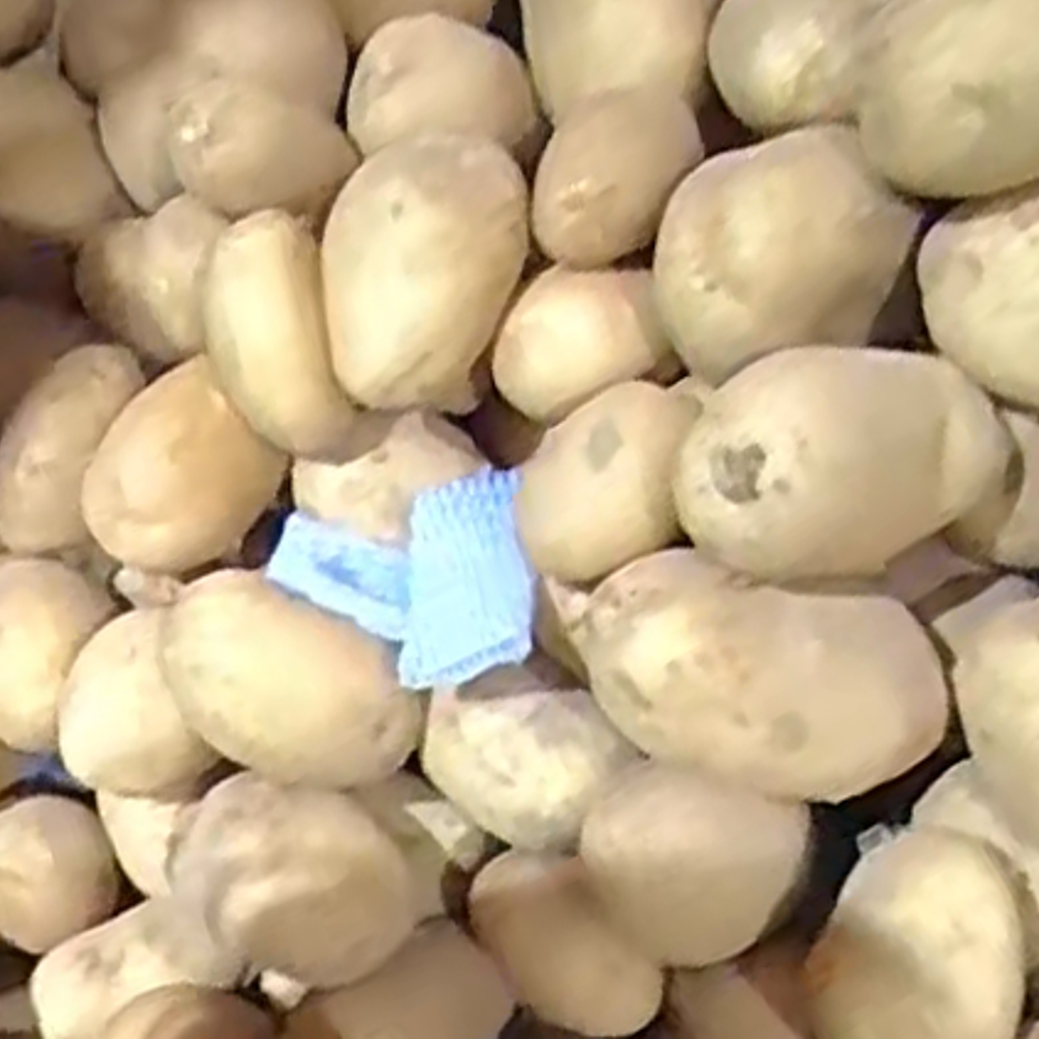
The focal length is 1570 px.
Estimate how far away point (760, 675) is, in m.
0.510
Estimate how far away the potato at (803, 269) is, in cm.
56.4
